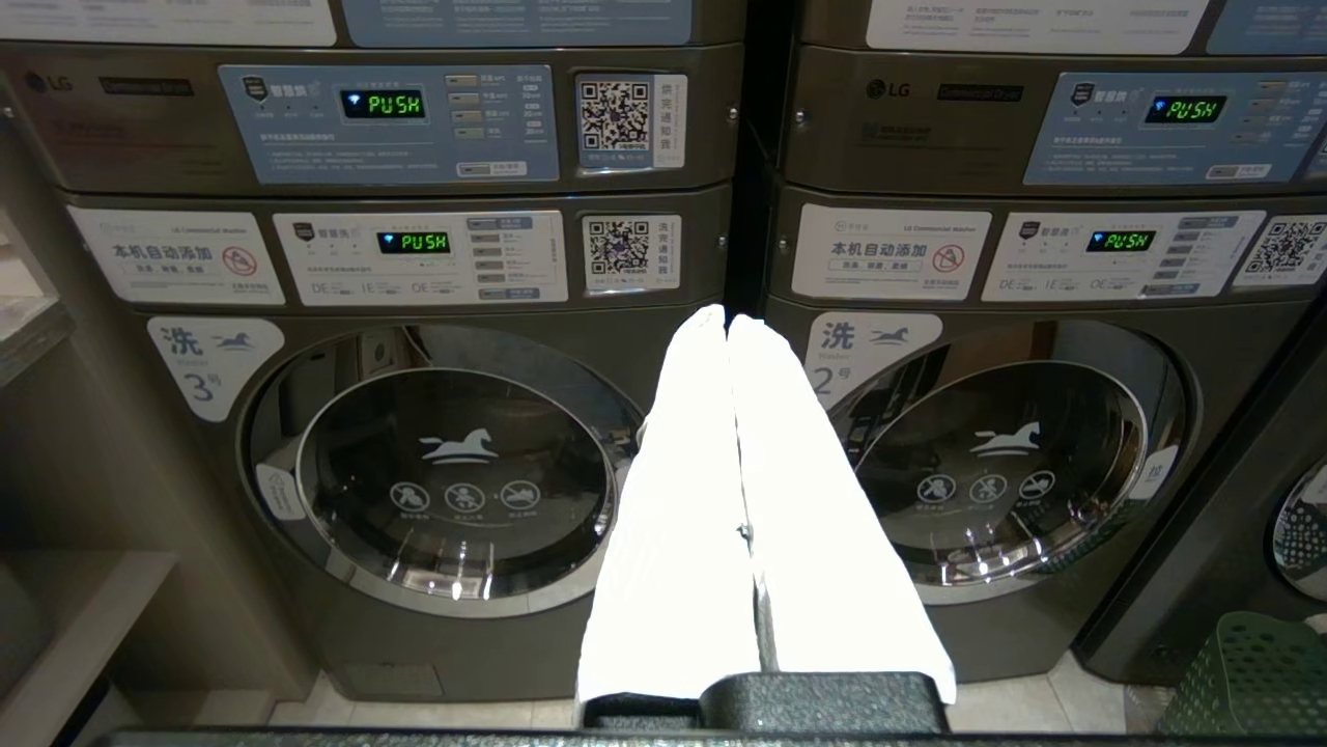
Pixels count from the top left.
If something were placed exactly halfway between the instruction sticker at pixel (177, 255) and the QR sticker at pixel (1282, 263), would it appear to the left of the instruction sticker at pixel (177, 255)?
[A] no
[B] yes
[A]
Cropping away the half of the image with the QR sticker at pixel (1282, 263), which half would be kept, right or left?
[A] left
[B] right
[A]
